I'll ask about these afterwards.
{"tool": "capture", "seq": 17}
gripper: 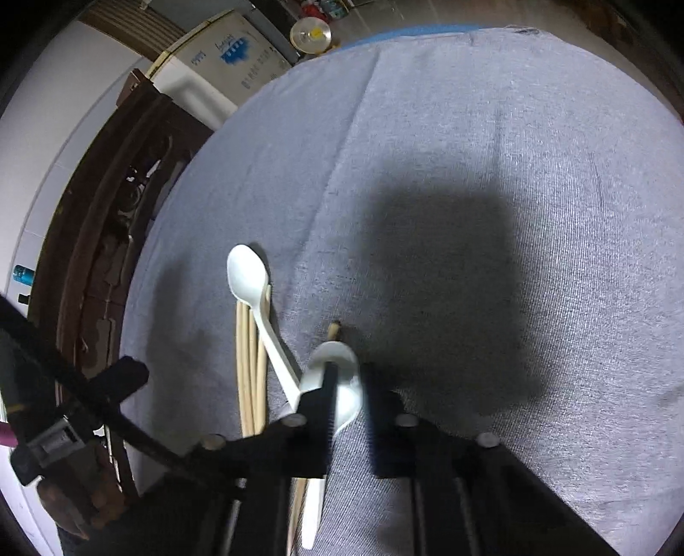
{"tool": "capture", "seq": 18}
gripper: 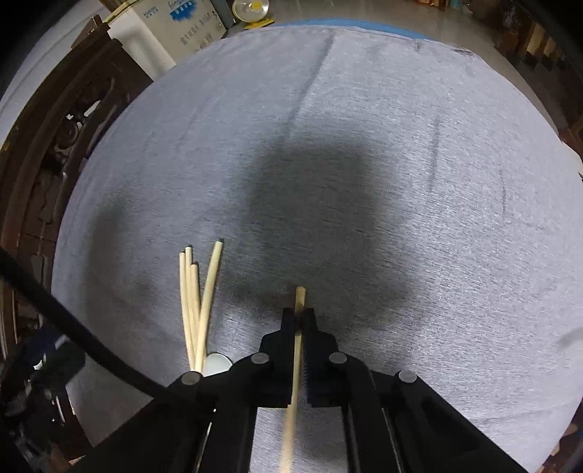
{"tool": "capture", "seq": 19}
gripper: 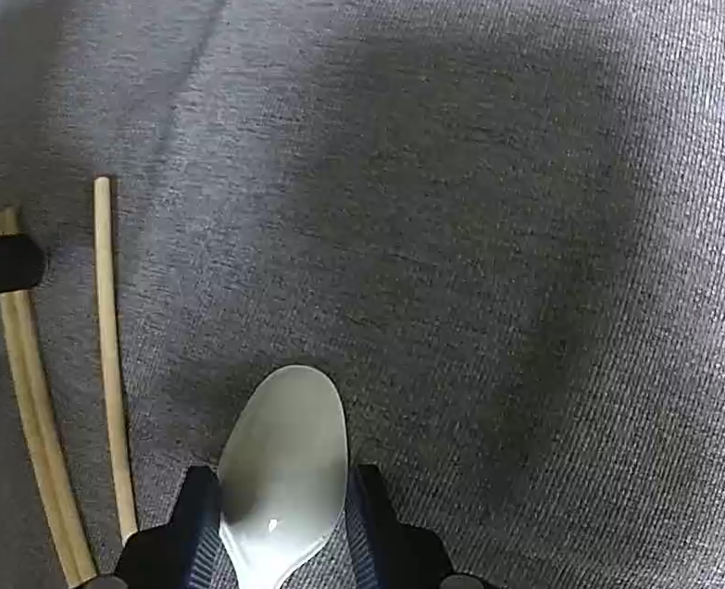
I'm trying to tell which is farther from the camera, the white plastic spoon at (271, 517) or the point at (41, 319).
the point at (41, 319)

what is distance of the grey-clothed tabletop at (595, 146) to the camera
4.9 inches

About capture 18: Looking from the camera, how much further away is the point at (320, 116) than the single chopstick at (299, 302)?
1.3 inches

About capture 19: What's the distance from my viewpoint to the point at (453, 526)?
4.7 inches

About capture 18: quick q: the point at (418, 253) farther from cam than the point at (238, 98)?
no

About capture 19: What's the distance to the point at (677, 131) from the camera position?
4.7 inches

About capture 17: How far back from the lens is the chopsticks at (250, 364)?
5.9 inches

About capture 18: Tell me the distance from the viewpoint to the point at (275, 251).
5.9 inches

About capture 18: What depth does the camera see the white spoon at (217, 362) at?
5.4 inches

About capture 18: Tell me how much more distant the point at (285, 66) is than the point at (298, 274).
1.7 inches

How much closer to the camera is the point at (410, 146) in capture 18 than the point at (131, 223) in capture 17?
7.9 inches

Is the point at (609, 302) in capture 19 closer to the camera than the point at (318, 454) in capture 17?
no

